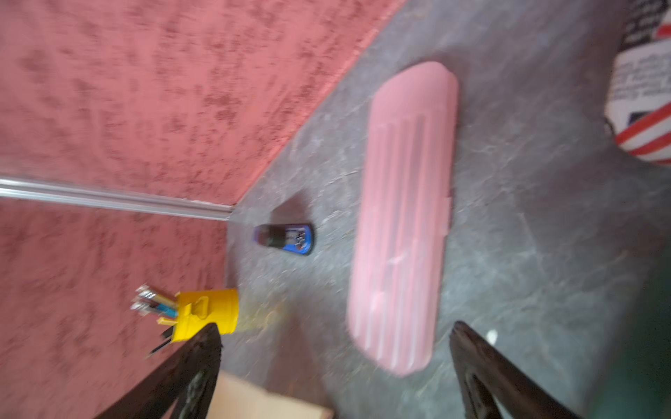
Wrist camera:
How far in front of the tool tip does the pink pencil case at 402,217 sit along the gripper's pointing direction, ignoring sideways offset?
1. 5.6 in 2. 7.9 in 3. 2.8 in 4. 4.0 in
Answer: 4
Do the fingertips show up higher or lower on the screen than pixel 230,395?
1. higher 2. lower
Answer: 1
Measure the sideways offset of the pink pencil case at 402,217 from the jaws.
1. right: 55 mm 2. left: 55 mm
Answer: 1
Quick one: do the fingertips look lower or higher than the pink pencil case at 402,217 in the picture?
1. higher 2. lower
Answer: 2
